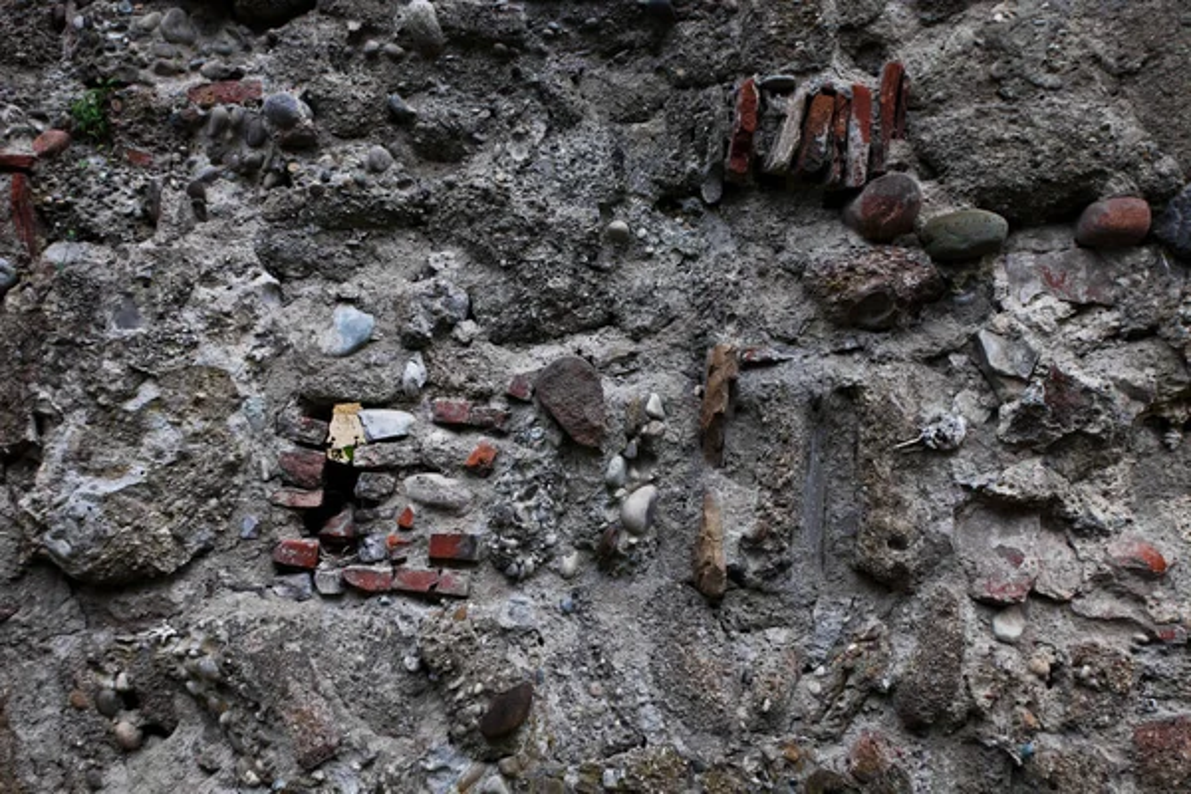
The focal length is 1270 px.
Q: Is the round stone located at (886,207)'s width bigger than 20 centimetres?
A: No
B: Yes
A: A
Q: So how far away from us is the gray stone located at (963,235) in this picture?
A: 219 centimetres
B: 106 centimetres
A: A
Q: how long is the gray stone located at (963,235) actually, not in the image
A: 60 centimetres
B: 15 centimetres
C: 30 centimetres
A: B
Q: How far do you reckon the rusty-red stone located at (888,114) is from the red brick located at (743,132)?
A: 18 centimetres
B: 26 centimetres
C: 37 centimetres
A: B
